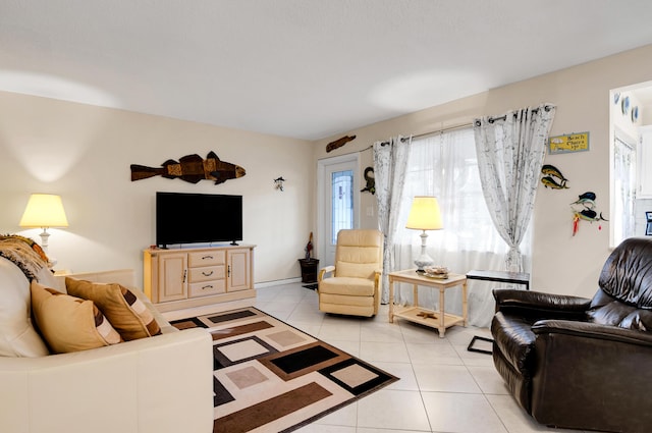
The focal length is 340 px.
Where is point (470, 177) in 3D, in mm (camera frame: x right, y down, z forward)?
(1556, -418, 3645)

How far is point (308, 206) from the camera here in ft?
19.4

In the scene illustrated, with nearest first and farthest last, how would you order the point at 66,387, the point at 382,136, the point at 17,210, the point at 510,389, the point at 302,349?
the point at 66,387
the point at 510,389
the point at 302,349
the point at 17,210
the point at 382,136

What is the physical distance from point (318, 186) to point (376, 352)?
3.40 metres

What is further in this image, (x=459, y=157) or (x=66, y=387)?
(x=459, y=157)

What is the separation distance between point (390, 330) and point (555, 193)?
199 cm

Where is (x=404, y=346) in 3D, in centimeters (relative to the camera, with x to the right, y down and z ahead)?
(69, 114, 296)

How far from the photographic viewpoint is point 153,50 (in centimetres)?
262

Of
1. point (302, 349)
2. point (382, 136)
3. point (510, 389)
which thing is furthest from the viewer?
point (382, 136)

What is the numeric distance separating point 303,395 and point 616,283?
2.19 m

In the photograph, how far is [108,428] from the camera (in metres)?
1.21

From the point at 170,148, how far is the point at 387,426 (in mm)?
4098

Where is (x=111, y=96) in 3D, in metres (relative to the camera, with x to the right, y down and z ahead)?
(-2.32, -1.30, 3.65)

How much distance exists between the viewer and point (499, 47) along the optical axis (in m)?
2.59

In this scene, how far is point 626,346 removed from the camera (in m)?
1.69

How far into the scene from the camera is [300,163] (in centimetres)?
575

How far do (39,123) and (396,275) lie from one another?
4.17 metres

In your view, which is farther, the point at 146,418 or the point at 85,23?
the point at 85,23

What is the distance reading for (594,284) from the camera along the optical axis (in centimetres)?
280

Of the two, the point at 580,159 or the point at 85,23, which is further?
the point at 580,159

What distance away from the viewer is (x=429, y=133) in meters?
4.02

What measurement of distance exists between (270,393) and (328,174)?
4.03 metres

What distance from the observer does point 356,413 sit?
6.50ft
